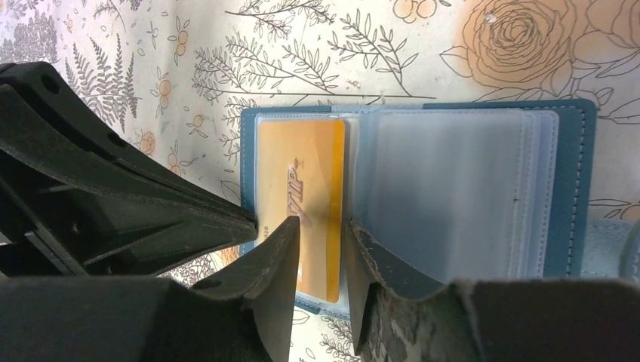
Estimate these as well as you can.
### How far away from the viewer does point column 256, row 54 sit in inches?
7.3 inches.

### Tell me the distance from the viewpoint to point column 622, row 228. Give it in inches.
4.3 inches.

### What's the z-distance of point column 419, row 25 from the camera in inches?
5.5 inches.

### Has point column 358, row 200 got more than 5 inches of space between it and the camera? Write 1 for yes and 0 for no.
1

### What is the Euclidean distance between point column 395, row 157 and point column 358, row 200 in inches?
1.0 inches.

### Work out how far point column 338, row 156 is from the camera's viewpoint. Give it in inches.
5.8 inches.

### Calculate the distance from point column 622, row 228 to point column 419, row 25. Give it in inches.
4.2 inches.

